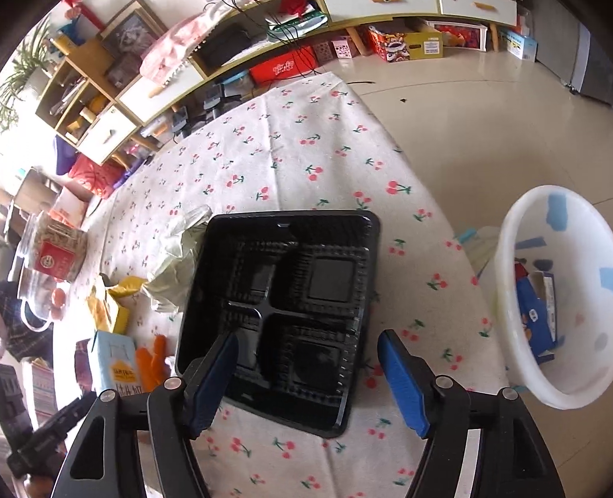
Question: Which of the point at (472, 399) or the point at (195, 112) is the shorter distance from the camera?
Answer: The point at (472, 399)

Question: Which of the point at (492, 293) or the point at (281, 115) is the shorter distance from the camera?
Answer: The point at (492, 293)

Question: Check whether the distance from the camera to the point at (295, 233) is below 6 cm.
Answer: No

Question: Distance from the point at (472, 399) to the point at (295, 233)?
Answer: 11.7 cm

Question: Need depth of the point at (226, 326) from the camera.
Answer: 13.3 cm

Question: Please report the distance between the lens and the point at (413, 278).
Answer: 14.0 cm

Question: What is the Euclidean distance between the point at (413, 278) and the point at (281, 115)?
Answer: 21.0 cm

